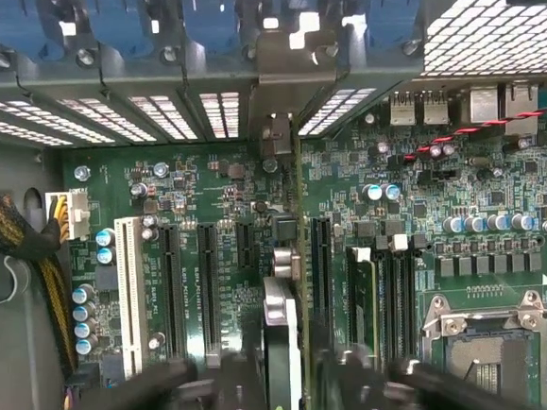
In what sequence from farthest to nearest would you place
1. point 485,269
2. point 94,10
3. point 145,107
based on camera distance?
point 485,269
point 145,107
point 94,10

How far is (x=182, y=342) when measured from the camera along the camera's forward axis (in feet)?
0.647

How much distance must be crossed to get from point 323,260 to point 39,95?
0.149 metres

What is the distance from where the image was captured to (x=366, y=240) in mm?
205

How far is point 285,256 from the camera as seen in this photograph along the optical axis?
14.8cm

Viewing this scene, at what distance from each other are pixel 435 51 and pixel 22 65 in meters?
0.131

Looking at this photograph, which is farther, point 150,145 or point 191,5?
point 150,145

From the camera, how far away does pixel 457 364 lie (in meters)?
0.211

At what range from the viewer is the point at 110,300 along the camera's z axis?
193mm

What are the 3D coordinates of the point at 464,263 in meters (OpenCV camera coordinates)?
(0.104, 0.032, 0.205)

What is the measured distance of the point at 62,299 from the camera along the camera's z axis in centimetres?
18.2

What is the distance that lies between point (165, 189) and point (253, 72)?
0.117 m

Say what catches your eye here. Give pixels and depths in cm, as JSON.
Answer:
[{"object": "green motherboard", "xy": [205, 264], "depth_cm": 19.8}]

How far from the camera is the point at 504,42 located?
13.2 cm

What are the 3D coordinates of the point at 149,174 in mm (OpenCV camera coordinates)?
(-66, -16, 196)

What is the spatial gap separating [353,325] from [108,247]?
13.9 centimetres

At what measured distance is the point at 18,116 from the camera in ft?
0.391

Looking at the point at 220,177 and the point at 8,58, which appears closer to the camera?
the point at 8,58
